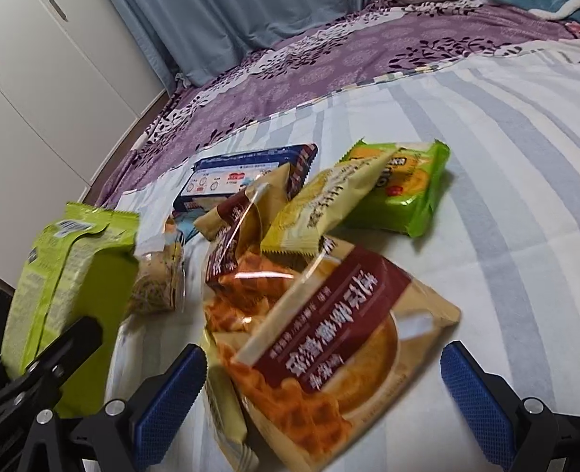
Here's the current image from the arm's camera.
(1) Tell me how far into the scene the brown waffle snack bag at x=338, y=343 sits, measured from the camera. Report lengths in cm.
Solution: 10.0cm
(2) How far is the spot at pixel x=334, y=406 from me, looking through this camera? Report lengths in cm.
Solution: 9.7cm
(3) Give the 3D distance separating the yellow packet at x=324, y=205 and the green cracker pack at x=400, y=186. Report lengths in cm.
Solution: 4.9cm
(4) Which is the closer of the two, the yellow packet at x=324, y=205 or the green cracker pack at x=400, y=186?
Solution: The yellow packet
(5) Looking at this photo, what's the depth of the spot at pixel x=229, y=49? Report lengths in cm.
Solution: 113.7cm
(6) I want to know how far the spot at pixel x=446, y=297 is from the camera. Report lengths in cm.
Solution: 11.8cm
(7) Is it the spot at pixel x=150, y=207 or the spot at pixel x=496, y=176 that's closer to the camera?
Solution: The spot at pixel x=496, y=176
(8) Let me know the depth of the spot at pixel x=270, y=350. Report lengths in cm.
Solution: 10.3cm
